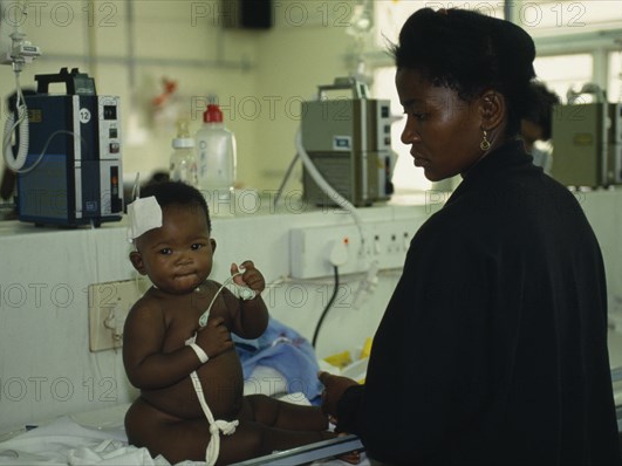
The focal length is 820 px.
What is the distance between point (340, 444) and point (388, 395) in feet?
0.89

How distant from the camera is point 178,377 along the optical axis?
1213 millimetres

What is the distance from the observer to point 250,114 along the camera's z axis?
19.5ft

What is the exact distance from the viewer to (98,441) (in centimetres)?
128

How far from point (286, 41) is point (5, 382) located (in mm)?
4635

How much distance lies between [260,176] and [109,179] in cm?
425

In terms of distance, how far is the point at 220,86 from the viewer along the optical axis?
19.0 feet

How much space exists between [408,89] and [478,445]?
47 cm

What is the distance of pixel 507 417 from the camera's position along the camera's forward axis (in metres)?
1.04

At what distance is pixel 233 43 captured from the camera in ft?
19.3

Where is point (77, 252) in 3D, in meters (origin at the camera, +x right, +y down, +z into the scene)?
(-0.42, 0.03, 1.48)

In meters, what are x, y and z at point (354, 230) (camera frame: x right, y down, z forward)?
(0.10, -0.01, 1.90)

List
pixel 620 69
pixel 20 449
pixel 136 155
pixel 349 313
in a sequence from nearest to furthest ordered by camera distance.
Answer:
pixel 20 449 < pixel 349 313 < pixel 620 69 < pixel 136 155

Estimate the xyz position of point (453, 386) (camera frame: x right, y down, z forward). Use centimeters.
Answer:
(18, 19, 103)

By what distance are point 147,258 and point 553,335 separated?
0.60m

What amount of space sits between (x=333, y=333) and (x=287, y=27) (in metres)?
4.21

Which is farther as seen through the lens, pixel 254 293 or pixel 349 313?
pixel 349 313

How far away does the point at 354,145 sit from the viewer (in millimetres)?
1988

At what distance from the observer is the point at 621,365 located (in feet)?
5.90

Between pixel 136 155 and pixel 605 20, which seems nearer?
pixel 605 20

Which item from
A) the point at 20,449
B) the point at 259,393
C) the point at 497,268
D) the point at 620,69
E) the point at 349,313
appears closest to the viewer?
the point at 497,268

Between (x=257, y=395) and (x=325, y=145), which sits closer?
(x=257, y=395)

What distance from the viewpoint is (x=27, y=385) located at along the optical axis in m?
1.44
